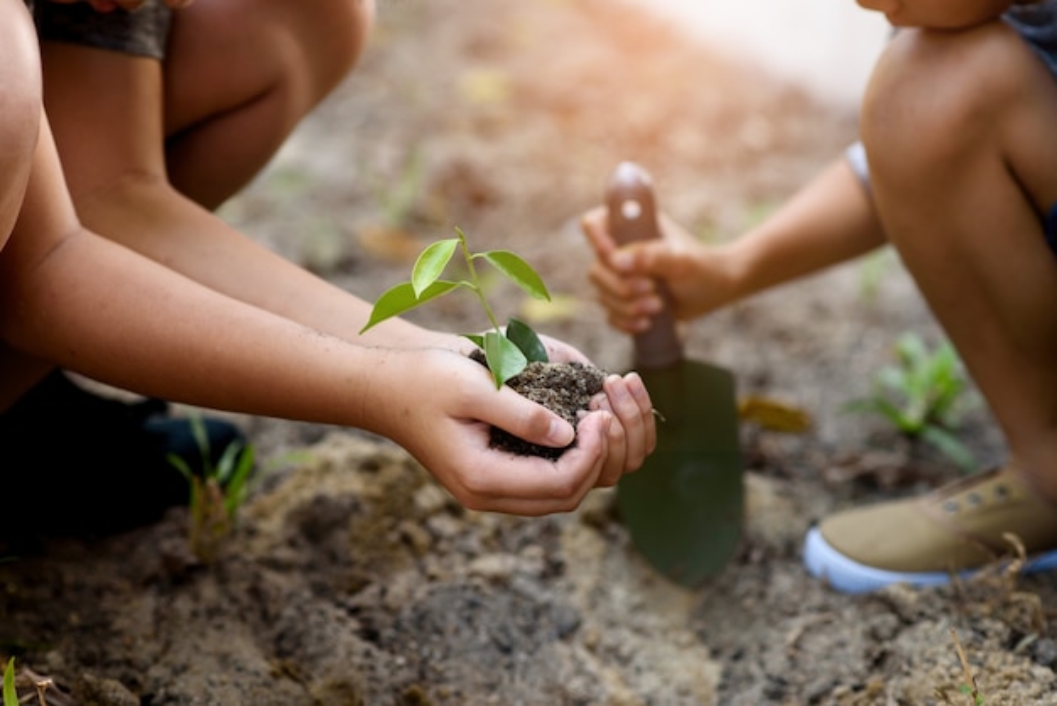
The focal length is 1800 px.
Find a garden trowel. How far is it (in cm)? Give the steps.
Pixel: (688, 429)
Edge pixels: (630, 162), (701, 581)
Size in the image = √((701 - 630)² + (581 - 162)²) = 425 px
Real size ≈ 29.4 cm
Depth = focal length × real size / size in the image = 1800 × 29.4 / 425 = 124.5 cm
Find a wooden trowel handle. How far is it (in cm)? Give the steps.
Pixel: (635, 228)
Edge pixels: (623, 162), (664, 367)
Size in the image = √((664 - 623)² + (367 - 162)²) = 209 px
Real size ≈ 14.1 cm
Depth = focal length × real size / size in the image = 1800 × 14.1 / 209 = 121.4 cm
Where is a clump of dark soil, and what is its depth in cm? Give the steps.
Pixel: (551, 396)
Edge pixels: (493, 446), (591, 365)
Size in the image = √((591 - 493)² + (446 - 365)²) = 127 px
Real size ≈ 7.0 cm
Depth = focal length × real size / size in the image = 1800 × 7.0 / 127 = 99.2 cm
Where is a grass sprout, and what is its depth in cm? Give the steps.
Pixel: (215, 490)
Edge pixels: (201, 419), (208, 561)
Size in the image = √((208 - 201)² + (561 - 419)²) = 142 px
Real size ≈ 9.3 cm
Depth = focal length × real size / size in the image = 1800 × 9.3 / 142 = 117.9 cm
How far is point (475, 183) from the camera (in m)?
1.670
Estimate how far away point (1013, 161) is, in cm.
111.7
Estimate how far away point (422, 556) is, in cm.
121.2
